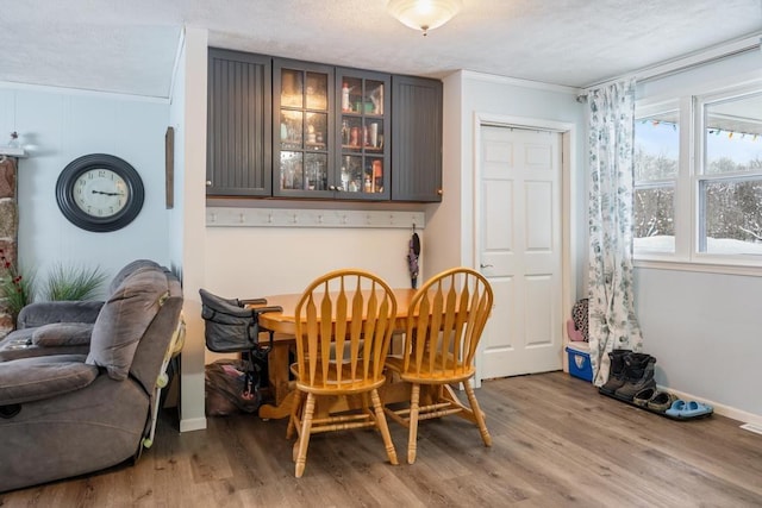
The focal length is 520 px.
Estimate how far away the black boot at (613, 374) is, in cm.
368.8
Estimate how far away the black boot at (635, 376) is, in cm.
357.0
